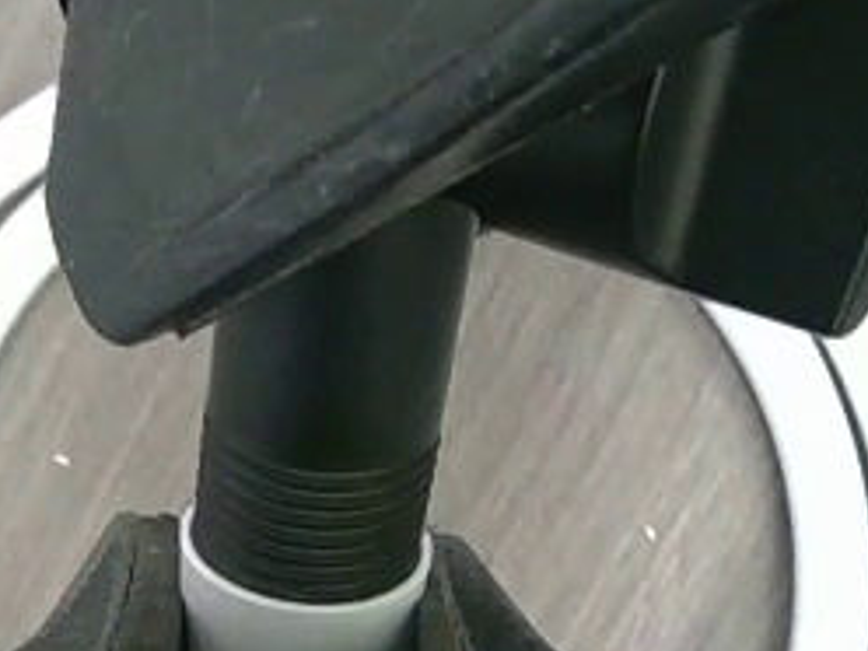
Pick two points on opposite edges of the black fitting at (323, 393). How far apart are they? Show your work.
True size ≈ 2.0 cm
Opposite edges: (211, 375), (442, 414)
Size in the image = √((442 - 211)² + (414 - 375)²) = 234 px
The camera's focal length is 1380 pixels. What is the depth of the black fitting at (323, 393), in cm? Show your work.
Distance = focal length × true size / size in the image = 1380 × 2.0 / 234 = 11.8 cm
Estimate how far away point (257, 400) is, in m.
0.113
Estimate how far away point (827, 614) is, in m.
0.250
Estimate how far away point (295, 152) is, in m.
0.083
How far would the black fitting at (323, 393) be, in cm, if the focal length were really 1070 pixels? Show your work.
Distance = focal length × true size / size in the image = 1070 × 2.0 / 234 = 9.1 cm
